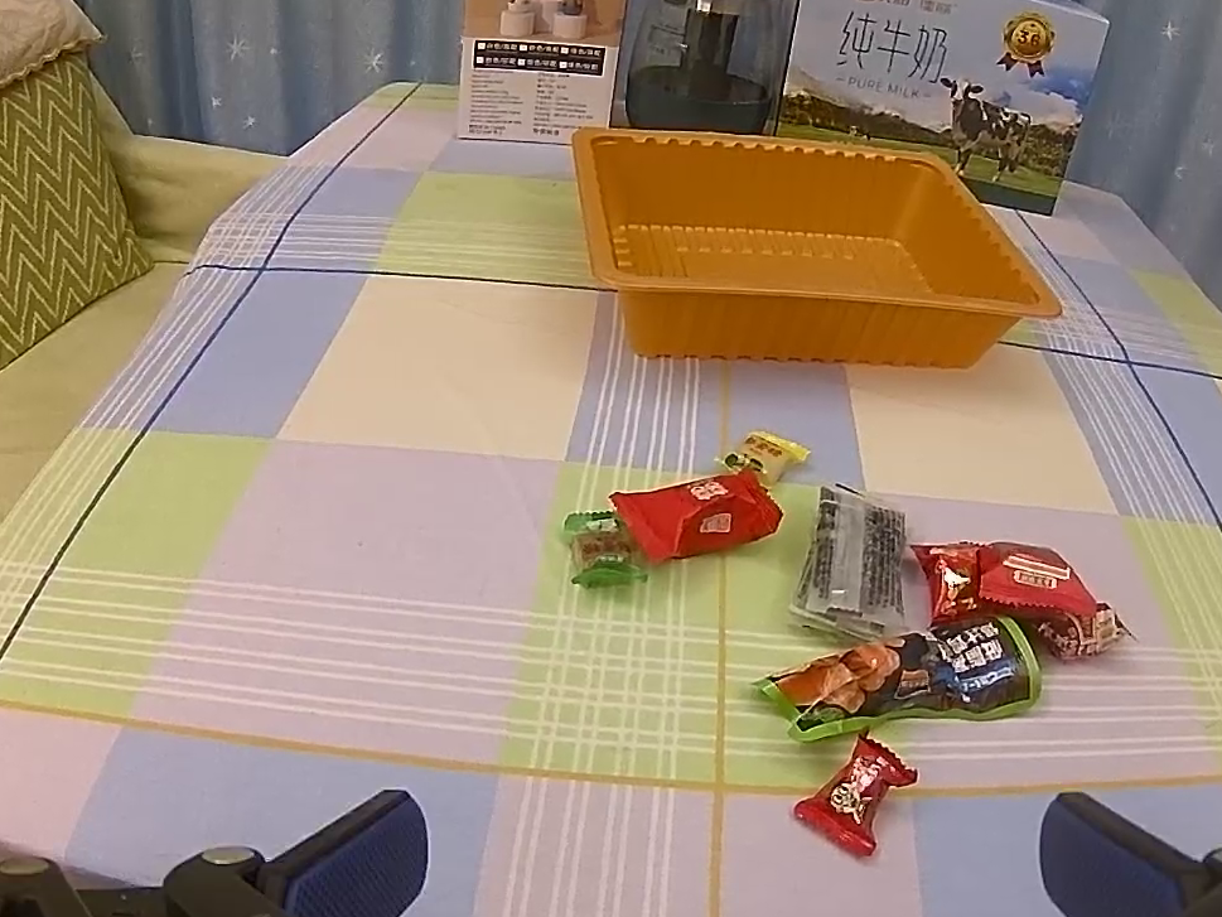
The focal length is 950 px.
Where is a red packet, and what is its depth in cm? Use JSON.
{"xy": [728, 510], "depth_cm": 39.9}
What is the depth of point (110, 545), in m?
0.35
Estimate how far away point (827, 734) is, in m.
0.33
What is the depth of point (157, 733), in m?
0.30
